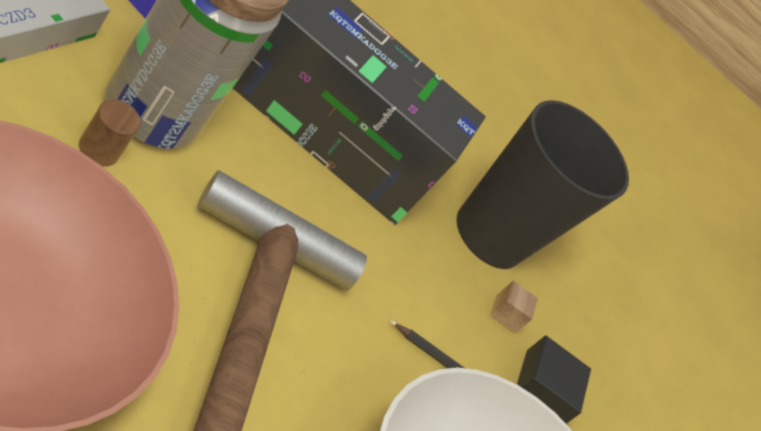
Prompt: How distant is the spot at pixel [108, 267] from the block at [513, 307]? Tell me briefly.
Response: ~29.6 cm

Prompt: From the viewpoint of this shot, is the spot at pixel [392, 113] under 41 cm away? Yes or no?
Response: no

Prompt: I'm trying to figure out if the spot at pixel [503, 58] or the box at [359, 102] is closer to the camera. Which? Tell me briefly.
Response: The nearer one is the box at [359, 102].

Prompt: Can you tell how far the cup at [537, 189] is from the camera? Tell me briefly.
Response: Its depth is about 80.1 cm.

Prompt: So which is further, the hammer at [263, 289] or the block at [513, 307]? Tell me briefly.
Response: I'd go with the block.

